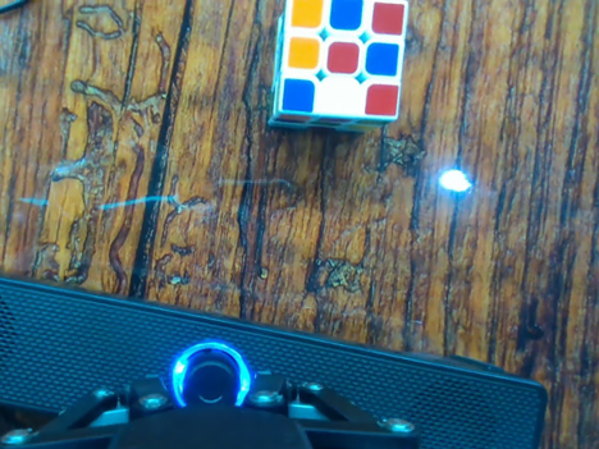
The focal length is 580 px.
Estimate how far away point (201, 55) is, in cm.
32.1
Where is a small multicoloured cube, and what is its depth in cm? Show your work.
Location: (341, 36)
Opposite edges: (275, 57), (402, 68)
Span in pixels = sqrt((402 - 275)^2 + (68 - 57)^2) = 127 px
True span ≈ 5.8 cm
Depth = focal length * true span / span in pixels = 580 * 5.8 / 127 = 26.5 cm
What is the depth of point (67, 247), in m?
0.328
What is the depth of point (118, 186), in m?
0.326
